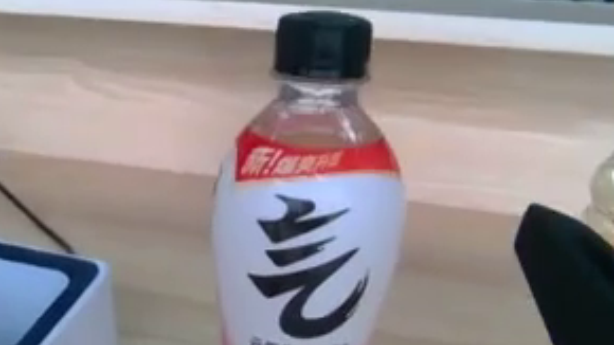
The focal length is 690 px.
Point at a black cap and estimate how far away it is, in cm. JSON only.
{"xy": [320, 37], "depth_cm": 20.3}
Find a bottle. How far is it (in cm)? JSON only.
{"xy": [305, 229], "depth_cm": 20.9}
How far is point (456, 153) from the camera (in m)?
0.51
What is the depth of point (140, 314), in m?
0.42
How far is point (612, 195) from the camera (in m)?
0.20
